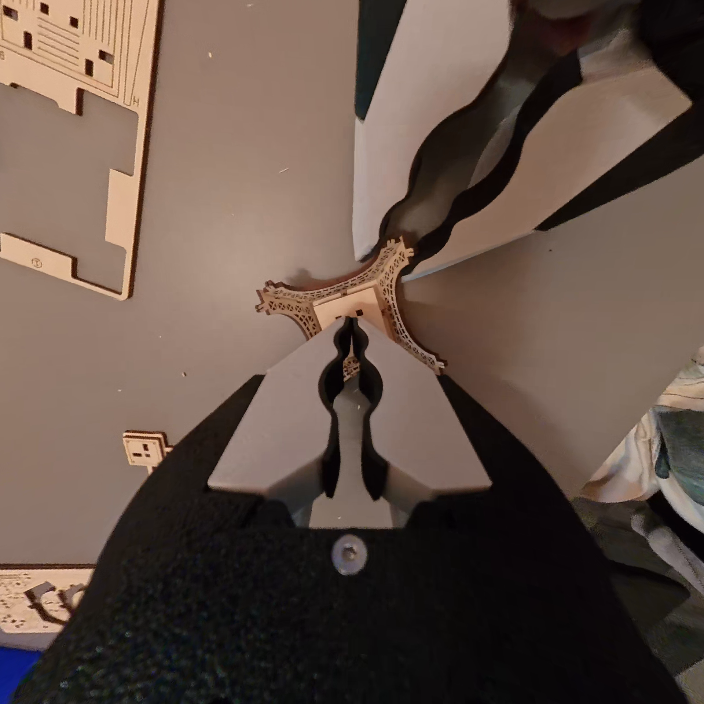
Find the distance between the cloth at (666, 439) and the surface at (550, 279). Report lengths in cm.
Around 16.7 centimetres, point to point.
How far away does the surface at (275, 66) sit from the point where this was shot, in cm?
I'd estimate 12.4 centimetres.
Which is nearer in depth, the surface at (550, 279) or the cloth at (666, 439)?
Pretty sure it's the surface at (550, 279).
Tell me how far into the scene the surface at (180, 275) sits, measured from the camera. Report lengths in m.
0.157 metres, roughly.
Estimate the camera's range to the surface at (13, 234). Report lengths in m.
Approximately 0.149 metres.
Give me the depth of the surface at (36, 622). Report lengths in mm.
Approximately 270 millimetres.
